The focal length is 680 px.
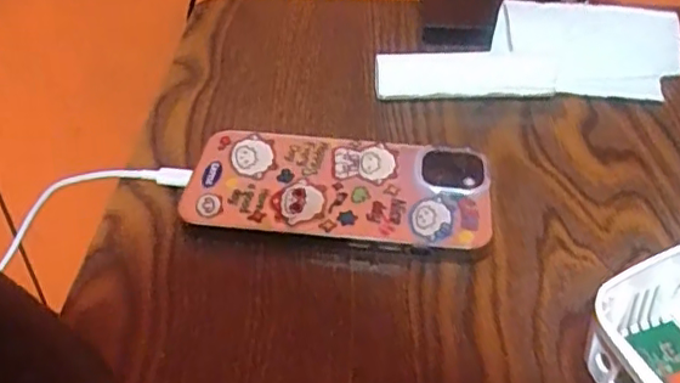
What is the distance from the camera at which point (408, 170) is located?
0.329 m

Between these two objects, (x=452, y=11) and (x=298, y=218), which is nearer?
(x=298, y=218)

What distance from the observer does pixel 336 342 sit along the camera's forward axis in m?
0.271

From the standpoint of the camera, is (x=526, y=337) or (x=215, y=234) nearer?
(x=526, y=337)

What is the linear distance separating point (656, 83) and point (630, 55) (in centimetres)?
2.2

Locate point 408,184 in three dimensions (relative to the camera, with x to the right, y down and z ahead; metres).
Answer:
(0.032, -0.003, 0.322)

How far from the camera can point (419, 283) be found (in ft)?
0.956

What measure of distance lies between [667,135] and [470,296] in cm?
16.1

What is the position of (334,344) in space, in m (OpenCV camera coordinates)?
(-0.002, 0.061, 0.270)

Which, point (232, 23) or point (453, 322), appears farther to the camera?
point (232, 23)

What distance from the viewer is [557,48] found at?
0.400 meters

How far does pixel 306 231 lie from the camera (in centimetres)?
30.3

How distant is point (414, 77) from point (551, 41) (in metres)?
0.089

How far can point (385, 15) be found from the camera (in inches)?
17.67

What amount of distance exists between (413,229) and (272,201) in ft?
0.215

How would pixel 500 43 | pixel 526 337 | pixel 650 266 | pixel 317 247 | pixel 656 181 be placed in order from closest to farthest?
1. pixel 650 266
2. pixel 526 337
3. pixel 317 247
4. pixel 656 181
5. pixel 500 43

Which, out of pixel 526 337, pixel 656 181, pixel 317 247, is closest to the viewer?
pixel 526 337

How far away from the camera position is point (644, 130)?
1.213ft

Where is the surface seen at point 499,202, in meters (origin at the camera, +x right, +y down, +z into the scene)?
(0.076, 0.005, 0.323)

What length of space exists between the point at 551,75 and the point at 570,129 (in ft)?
0.131

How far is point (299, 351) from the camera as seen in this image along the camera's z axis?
0.879ft

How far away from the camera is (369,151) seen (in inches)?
13.29

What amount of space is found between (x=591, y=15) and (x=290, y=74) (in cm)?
18.3
